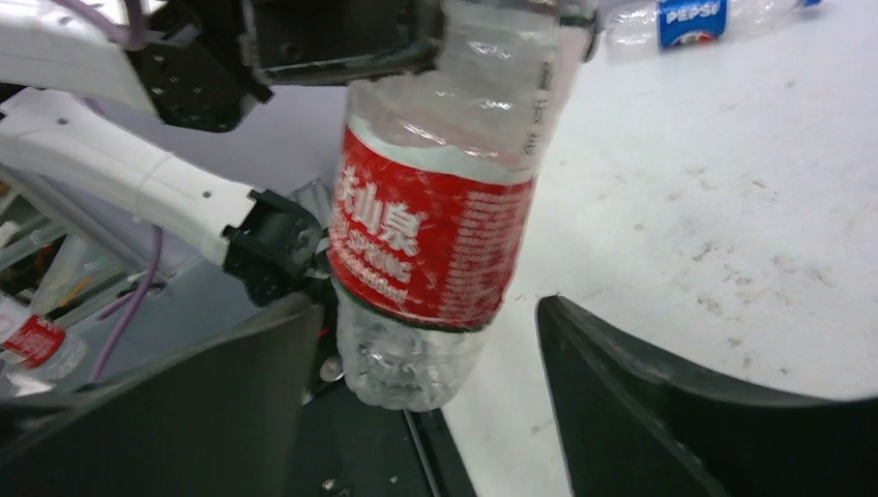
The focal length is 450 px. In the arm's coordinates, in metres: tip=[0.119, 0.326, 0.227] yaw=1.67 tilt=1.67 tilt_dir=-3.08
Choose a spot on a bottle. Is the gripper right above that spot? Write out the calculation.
Bottle: pixel (449, 126)
Going straight down, the gripper lands at: (426, 302)
Offset right in the image ≈ 0.032 m
Offset up in the image ≈ -0.003 m
Image right, in the arm's axes = (cos(yaw), sin(yaw)) = (cos(1.67), sin(1.67)) = (-0.099, 0.995)
Image up, in the arm's axes = (-sin(yaw), cos(yaw)) = (-0.995, -0.099)
Move = offset right × image right + offset up × image up = 0.032 × (-0.099, 0.995) + (-0.003) × (-0.995, -0.099) = (0.000, 0.032) m
New position = tip + move = (0.119, 0.326) + (0.000, 0.032) = (0.119, 0.358) m
Distance to move = √(0.000² + 0.032²) = 0.032 m
Lined up (within 0.02 m)? 0.032 ≥ 0.02, so no
